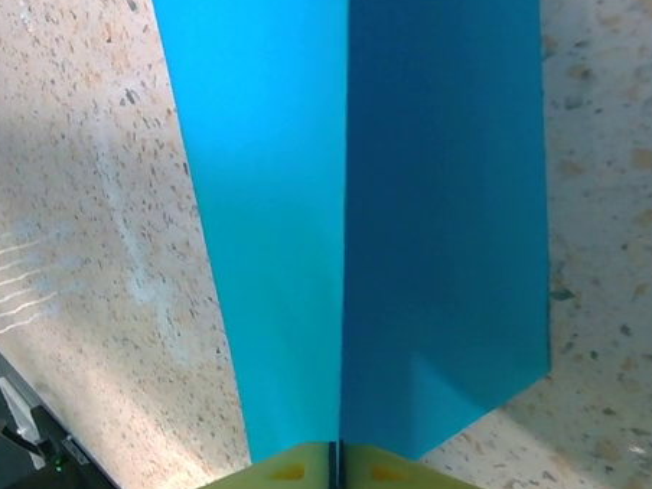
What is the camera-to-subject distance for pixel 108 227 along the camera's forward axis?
21.2 centimetres

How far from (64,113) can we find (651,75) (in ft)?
0.63

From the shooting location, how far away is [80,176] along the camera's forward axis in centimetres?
21.5

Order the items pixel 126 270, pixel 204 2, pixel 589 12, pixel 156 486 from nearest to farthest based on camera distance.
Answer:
1. pixel 589 12
2. pixel 204 2
3. pixel 126 270
4. pixel 156 486

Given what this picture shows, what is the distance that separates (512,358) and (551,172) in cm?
2.9

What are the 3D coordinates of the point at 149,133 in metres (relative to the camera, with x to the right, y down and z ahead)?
(-0.050, -0.031, 0.161)

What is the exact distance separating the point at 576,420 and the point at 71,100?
7.20 inches

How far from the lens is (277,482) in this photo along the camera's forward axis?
0.07 m

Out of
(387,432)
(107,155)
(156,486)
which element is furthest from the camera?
(156,486)

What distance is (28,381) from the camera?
514 millimetres

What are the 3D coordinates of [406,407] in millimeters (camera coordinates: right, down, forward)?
(13, 26, 89)

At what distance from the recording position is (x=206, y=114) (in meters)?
0.13

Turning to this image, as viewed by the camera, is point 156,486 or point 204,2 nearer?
point 204,2

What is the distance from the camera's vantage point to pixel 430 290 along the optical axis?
3.12 inches

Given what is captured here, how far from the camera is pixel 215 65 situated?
0.398 ft

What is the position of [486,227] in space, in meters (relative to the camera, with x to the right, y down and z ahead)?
(0.022, -0.002, 0.077)

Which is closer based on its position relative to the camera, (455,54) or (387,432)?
(455,54)

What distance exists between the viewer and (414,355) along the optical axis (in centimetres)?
8.4

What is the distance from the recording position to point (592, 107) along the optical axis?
7.0cm

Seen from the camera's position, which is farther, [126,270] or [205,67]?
[126,270]

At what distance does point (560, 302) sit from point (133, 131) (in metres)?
0.13

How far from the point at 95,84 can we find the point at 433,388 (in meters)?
0.14
